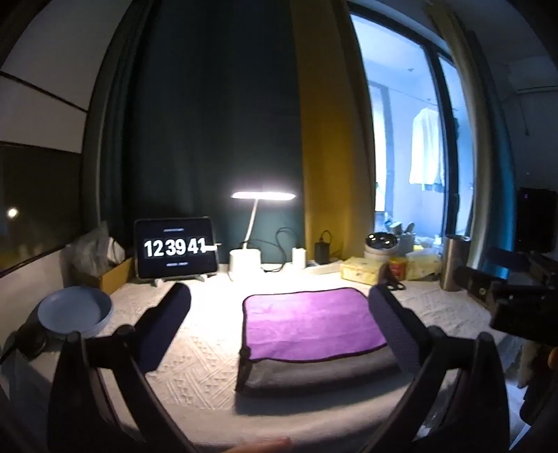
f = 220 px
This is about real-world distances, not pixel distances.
Input: How far is the point at x=197, y=50 away from the point at x=365, y=266? Answer in a sentence.
Output: In the real scene, the point at x=197, y=50 and the point at x=365, y=266 are separated by 89.1 cm, point to point.
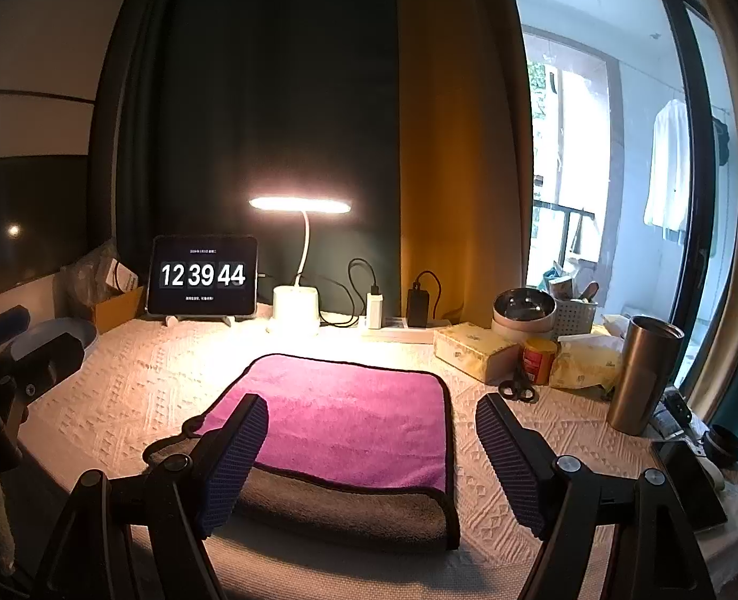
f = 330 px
Input: How far is the point at x=430, y=440 away from the point at x=317, y=569? Answer in a sentence.
Output: In the real scene, the point at x=430, y=440 and the point at x=317, y=569 are separated by 19.9 cm, point to point.
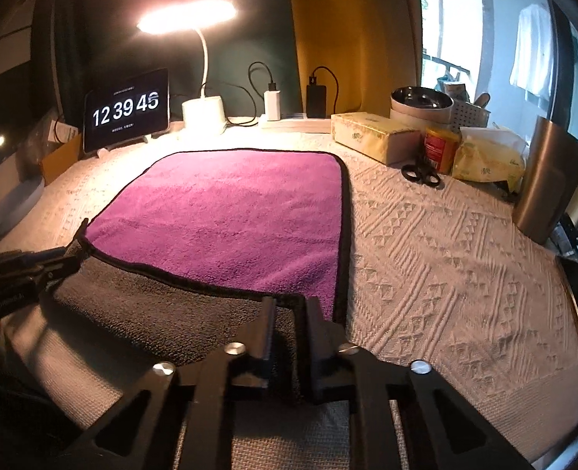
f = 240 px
Input: How far is the point at x=262, y=272 away from the point at x=389, y=314? Answer in a sentence.
Output: In the real scene, the point at x=262, y=272 and the point at x=389, y=314 are separated by 9.2 cm, point to point.
